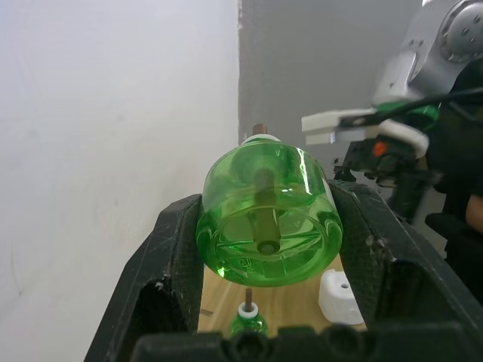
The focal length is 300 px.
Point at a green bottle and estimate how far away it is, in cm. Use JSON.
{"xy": [269, 229], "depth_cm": 8.2}
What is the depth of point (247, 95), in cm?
75.2
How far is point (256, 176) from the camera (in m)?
0.09
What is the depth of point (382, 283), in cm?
6.4
